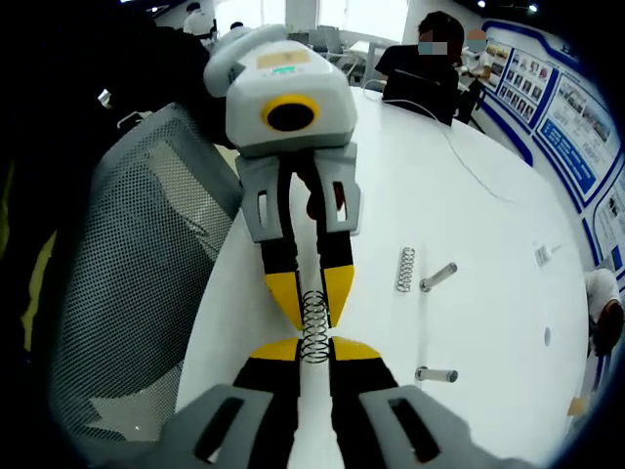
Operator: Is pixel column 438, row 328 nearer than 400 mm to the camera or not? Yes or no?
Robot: yes
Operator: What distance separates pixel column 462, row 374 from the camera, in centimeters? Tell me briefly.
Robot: In camera coordinates, pixel column 462, row 374 has a depth of 16.0 cm.
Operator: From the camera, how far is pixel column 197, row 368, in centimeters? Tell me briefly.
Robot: The z-distance from the camera to pixel column 197, row 368 is 15.9 cm.
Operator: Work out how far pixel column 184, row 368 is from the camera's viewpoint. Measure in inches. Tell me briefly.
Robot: The camera sees pixel column 184, row 368 at a depth of 6.2 in.
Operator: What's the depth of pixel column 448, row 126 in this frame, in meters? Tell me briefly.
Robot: From where the picture was taken, pixel column 448, row 126 is about 0.449 m away.
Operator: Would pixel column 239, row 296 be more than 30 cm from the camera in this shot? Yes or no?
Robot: no
